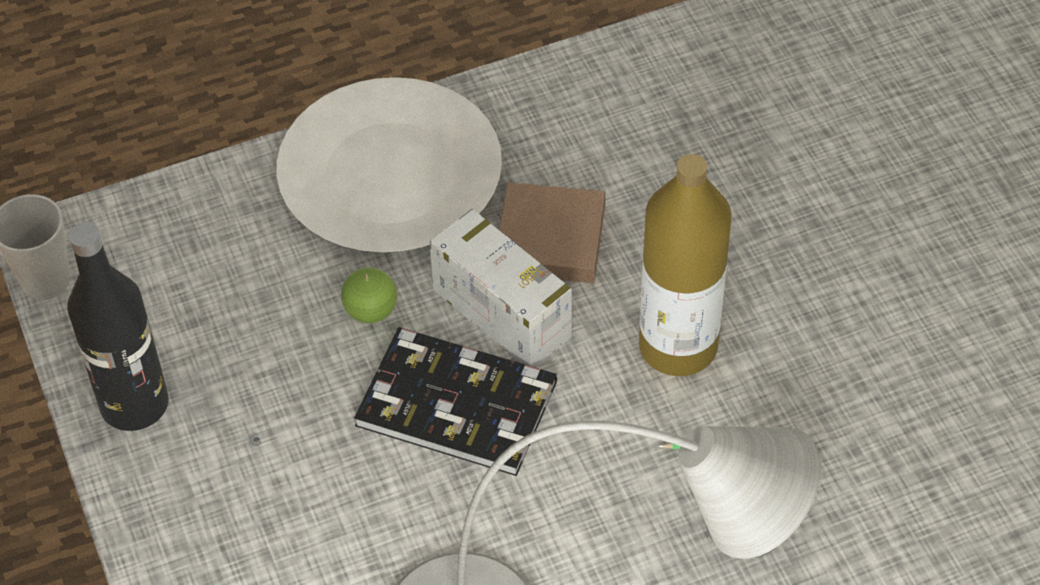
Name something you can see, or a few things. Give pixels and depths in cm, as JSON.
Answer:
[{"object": "bottle", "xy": [114, 337], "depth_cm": 217.8}]

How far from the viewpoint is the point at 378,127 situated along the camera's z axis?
2.559 meters

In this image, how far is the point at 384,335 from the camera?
93.95 inches

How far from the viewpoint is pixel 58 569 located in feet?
9.670

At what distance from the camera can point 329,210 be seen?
248.1 centimetres

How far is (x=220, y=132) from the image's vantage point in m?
3.406

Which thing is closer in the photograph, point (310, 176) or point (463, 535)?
point (463, 535)

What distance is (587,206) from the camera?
8.050 feet

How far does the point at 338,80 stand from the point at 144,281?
109.1 cm

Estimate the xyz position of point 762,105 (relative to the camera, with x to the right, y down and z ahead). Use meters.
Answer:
(0.292, -0.226, 2.576)

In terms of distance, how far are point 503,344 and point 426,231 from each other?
0.581 ft

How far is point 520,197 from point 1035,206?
597 millimetres

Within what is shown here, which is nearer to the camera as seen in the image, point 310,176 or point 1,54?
point 310,176

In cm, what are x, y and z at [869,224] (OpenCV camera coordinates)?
(40.3, -7.8, 246.7)

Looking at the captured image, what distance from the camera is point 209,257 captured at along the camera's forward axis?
2455mm

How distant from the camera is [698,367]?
2343 mm

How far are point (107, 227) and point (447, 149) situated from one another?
40.7cm

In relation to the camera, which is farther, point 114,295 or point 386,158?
point 386,158
